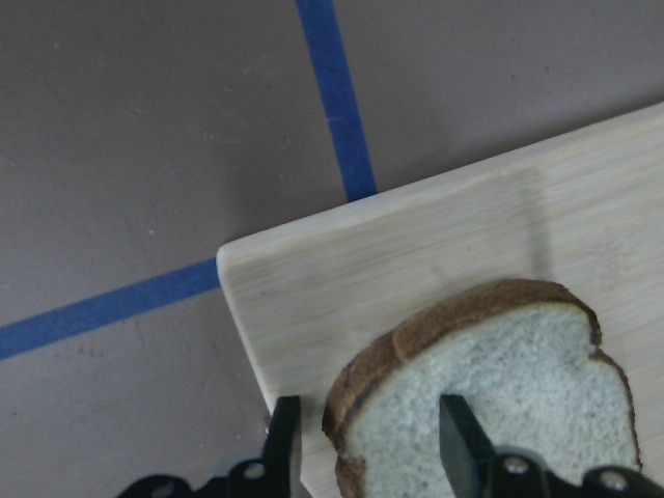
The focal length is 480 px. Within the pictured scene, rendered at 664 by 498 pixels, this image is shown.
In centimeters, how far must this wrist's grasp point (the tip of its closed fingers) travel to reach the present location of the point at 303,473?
2.8

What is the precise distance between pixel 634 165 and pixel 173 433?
17.4 cm

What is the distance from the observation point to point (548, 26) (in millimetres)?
147

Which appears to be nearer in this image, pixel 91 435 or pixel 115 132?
pixel 115 132

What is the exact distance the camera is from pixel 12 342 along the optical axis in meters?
0.14

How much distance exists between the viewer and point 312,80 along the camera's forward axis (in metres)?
0.14

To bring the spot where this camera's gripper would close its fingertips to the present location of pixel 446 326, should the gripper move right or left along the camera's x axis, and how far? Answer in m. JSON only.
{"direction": "right", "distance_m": 0.021}

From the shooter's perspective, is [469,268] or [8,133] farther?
[469,268]

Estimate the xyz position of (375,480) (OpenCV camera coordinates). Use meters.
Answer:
(0.013, 0.072, 0.151)

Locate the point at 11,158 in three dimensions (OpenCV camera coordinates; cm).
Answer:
(-8.5, -2.4, 12.7)

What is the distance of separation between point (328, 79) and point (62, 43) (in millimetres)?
69

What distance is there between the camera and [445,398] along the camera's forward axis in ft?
0.49

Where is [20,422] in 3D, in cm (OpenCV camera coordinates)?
(-9.9, 5.5, 15.0)

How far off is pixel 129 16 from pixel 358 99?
6.4 centimetres

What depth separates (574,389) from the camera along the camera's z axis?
156 millimetres

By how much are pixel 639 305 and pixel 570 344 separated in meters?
0.04

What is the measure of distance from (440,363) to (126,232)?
10.0 centimetres

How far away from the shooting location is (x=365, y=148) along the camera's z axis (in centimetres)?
14.7

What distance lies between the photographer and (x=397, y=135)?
147 millimetres

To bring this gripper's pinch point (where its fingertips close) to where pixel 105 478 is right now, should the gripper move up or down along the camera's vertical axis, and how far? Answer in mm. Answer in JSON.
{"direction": "down", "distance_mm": 20}

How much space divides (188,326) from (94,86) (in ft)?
0.24

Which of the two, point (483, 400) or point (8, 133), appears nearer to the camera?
point (8, 133)

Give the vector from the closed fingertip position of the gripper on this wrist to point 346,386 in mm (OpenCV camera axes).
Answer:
(-8, -16, -13)

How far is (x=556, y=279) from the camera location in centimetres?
15.9

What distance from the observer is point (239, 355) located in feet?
0.52
